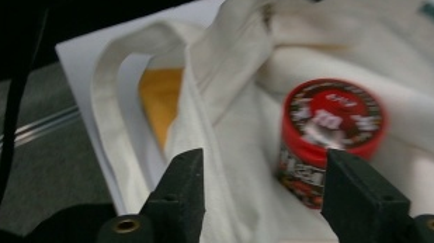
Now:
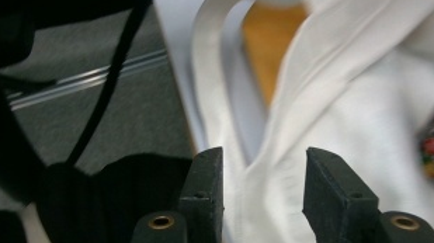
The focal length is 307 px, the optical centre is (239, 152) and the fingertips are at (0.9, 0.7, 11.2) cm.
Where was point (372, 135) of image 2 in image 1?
[240, 166]
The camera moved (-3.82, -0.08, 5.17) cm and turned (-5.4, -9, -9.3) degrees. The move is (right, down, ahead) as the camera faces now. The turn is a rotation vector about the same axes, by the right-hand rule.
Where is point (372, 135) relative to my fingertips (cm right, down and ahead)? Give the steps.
Same point in image 1: (240, 166)
Lens distortion: small
Without the rotation = (240, 166) rotated by (5.4, 9, 9.3) degrees = (289, 141)
Parallax in x = 289 - 372 = -83 px
Pixels from centre = 289 - 239 = 50 px
Depth = (focal length · move right - pixels from centre · move ahead) / parallax = (307 · (-3.82) - 50 · 5.17) / (-83) = (-1172.74 - 258.5) / (-83) = -1431.24 / (-83) = 17.2 cm
Right of the camera = (x - centre x) · depth / focal length = (372 - 239) · 17.2 / 307 = 7.5 cm
Down from the camera = (y - centre y) · depth / focal length = (135 - 152) · 17.2 / 307 = -1.0 cm
Offset = (right, down, depth) - fingertips = (7.5, -1.0, 17.2) - (0.9, 0.7, 11.2) = (6.6, -1.7, 6.0) cm
Between the fingers? no
